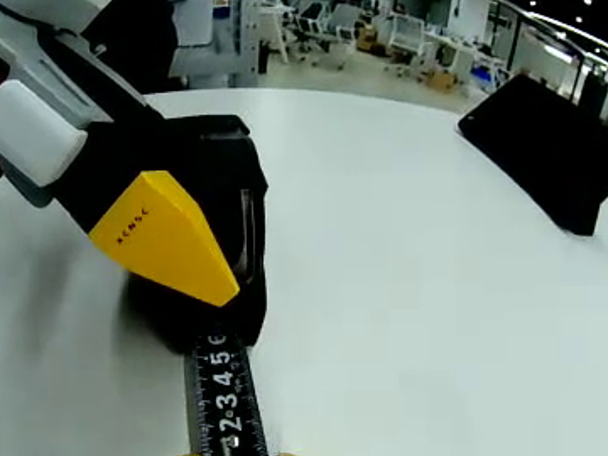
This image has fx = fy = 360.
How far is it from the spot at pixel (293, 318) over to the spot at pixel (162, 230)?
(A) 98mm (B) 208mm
A
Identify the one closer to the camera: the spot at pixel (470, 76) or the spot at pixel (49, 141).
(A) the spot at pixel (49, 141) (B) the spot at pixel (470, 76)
A
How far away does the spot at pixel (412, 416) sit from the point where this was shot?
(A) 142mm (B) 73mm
A
